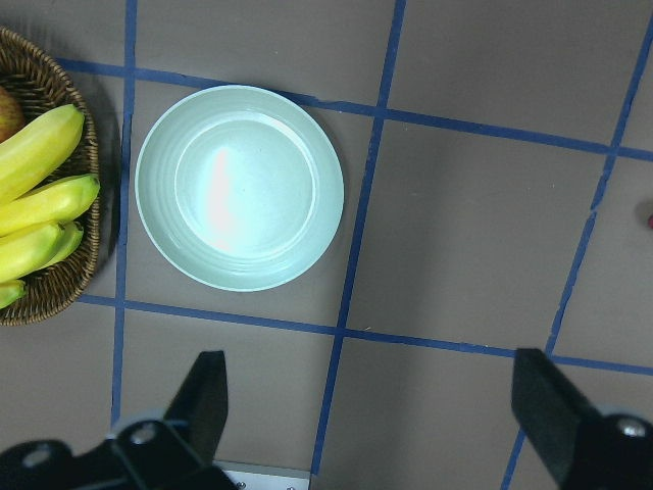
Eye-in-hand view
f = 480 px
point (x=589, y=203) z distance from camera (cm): 49.0
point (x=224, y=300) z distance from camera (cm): 50.9
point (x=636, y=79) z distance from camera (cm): 45.7
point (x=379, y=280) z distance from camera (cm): 50.7
